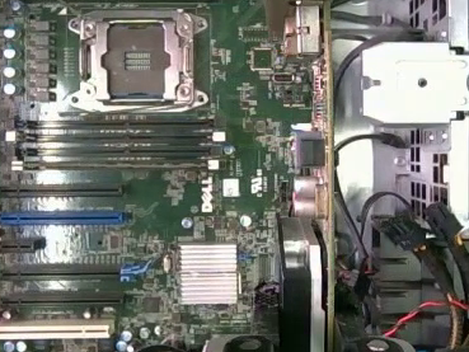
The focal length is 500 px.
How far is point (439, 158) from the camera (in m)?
0.32
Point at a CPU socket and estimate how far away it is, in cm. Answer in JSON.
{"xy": [135, 50], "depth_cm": 37.1}
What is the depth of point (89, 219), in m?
0.37
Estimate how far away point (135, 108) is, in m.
0.37
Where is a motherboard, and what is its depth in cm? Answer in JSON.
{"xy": [129, 128], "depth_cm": 37.1}
